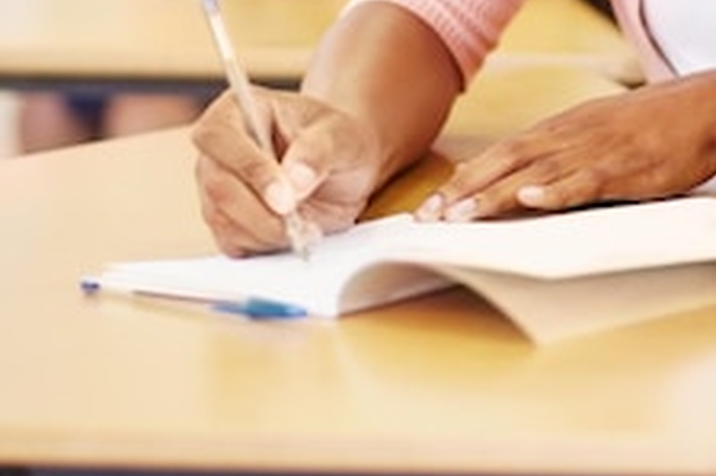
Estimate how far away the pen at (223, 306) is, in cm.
175.4
